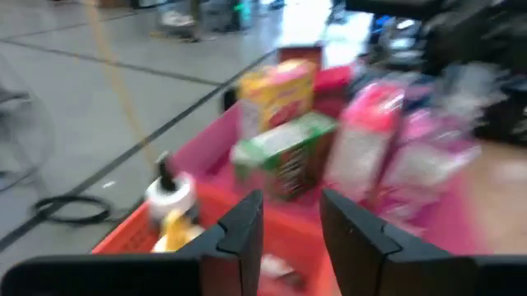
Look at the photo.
Input: aim check on the pink tray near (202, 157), tolerance 0.042 m
(yes/no)
Output: No
Input: The pink tray — how far ahead of the fingertips along the approach axis?
Output: 0.169 m
